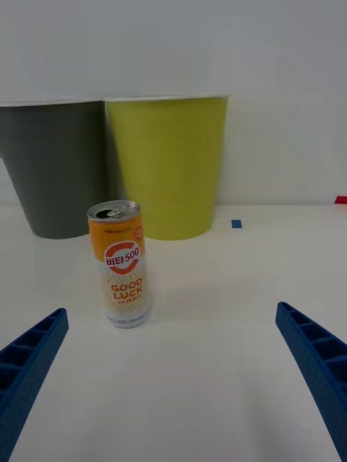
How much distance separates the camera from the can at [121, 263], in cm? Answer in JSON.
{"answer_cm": 27.3}
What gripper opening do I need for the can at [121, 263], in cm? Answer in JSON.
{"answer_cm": 4.7}
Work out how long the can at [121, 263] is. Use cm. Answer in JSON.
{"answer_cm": 13.7}
